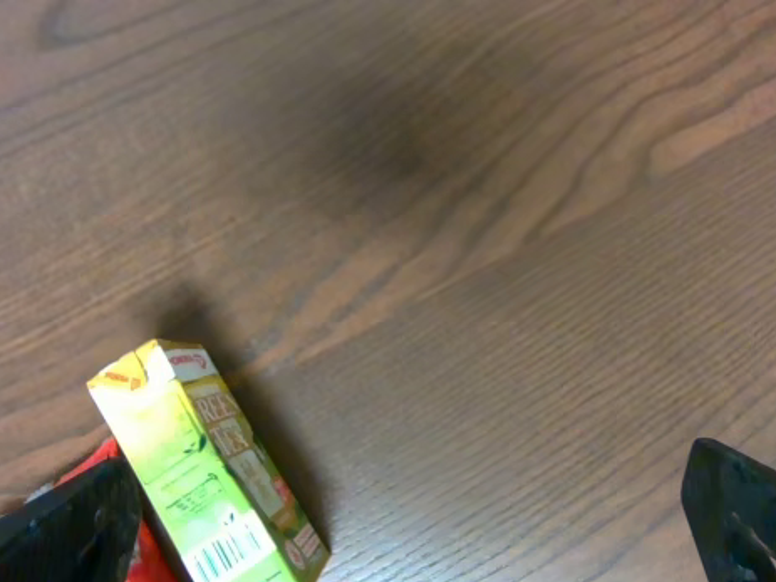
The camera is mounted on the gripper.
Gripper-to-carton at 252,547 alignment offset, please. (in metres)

The alignment correction needed for the carton at 252,547 in the gripper's own frame is 0.062 m left and 0.118 m down.

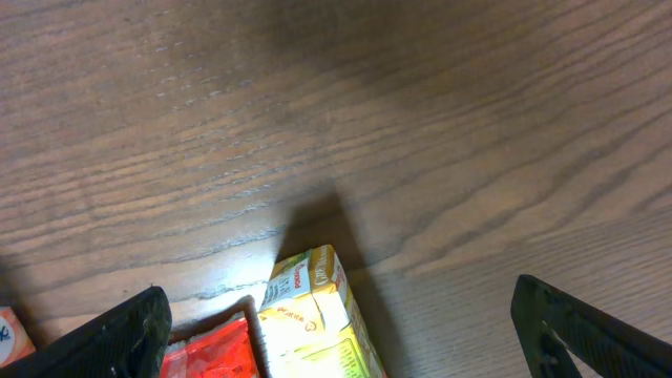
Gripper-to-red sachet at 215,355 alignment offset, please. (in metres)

The alignment correction needed for the red sachet at 215,355 in the gripper's own frame is 0.066 m left and 0.093 m down.

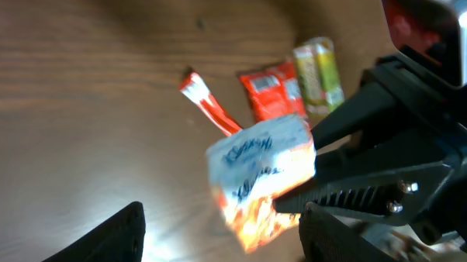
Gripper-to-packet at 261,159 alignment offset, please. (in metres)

The alignment correction needed for the packet at 261,159 in the gripper's own frame is 0.017 m right and 0.015 m up.

